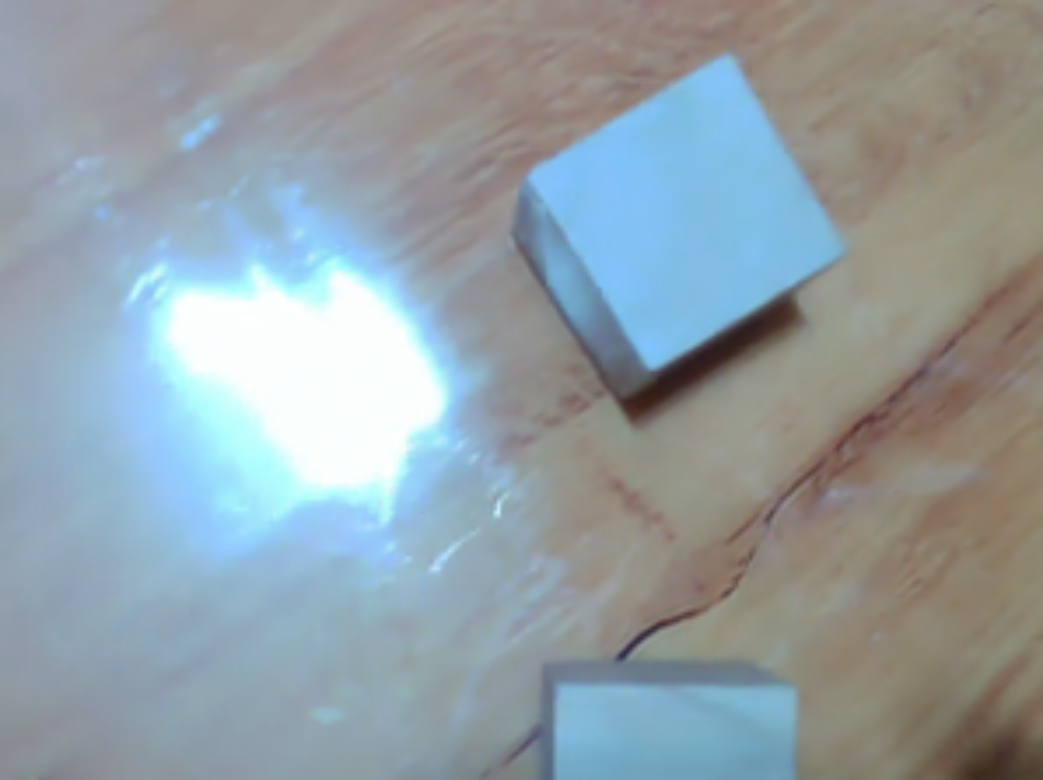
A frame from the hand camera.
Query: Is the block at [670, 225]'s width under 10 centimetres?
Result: yes
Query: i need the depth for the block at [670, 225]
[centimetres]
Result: 32.4
